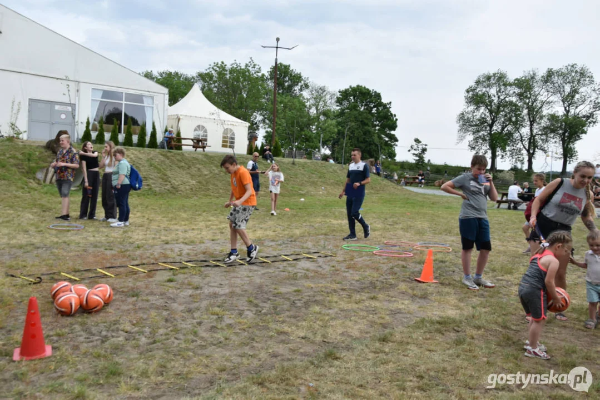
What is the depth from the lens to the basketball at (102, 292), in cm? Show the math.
Opposite edges: (96, 284), (110, 301)
Physical size across the view ≈ 24.7 cm
Size in pixels = √((110 - 96)² + (301 - 284)²) = 22 px
Focal length ≈ 480 px
Depth = focal length × physical size / size in pixels = 480 × 24.7 / 22 = 538.9 cm
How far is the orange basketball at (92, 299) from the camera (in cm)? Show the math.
Opposite edges: (80, 302), (104, 302)
Physical size across the view ≈ 24.9 cm
Size in pixels = 104 - 80 = 24 px
Depth = focal length × physical size / size in pixels = 480 × 24.9 / 24 = 498.0 cm
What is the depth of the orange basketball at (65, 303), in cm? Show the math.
Opposite edges: (53, 303), (80, 303)
Physical size across the view ≈ 27.2 cm
Size in pixels = 80 - 53 = 27 px
Depth = focal length × physical size / size in pixels = 480 × 27.2 / 27 = 483.6 cm
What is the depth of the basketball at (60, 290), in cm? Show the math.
Opposite edges: (50, 293), (70, 283)
Physical size across the view ≈ 25.1 cm
Size in pixels = √((70 - 50)² + (293 - 283)²) = 22 px
Depth = focal length × physical size / size in pixels = 480 × 25.1 / 22 = 547.6 cm
